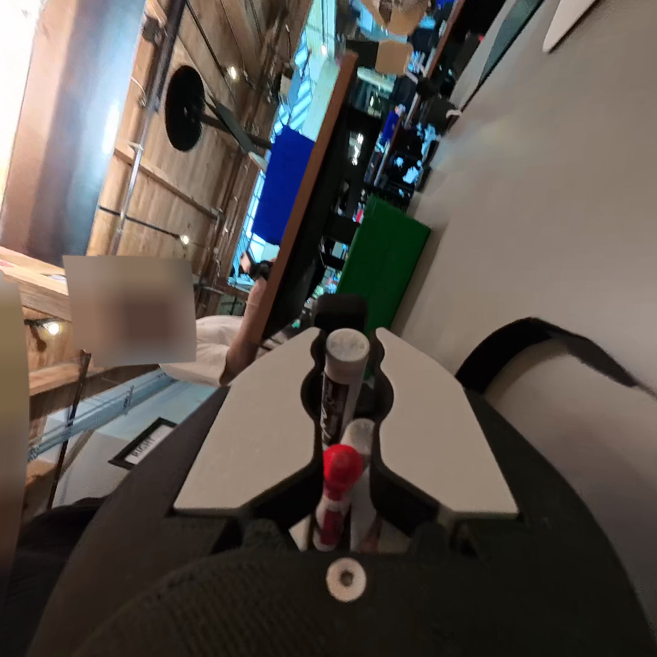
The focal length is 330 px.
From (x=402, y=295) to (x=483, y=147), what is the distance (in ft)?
0.724

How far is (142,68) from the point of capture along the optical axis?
3.585 metres

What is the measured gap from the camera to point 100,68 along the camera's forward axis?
2.263 metres

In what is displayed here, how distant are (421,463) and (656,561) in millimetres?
80

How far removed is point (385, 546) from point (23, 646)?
28.1 cm

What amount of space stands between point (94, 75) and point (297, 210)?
2319mm

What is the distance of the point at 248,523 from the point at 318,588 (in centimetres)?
2.0

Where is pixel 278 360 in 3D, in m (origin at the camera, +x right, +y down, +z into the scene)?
(-0.016, 0.011, 0.108)

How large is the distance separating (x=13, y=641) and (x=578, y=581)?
39.3cm

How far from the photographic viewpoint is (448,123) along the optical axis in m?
0.683

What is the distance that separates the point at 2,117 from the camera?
2.029 metres

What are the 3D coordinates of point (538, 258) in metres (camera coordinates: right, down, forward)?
(0.129, -0.042, 0.197)

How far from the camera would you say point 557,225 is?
7.48 inches

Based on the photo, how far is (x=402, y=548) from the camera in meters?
0.226

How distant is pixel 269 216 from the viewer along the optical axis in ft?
3.045

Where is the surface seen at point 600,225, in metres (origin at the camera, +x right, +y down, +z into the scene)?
(0.132, -0.049, 0.156)

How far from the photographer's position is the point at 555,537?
0.055m

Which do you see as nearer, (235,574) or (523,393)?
(235,574)

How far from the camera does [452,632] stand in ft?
0.136

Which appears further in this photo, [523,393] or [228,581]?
[523,393]
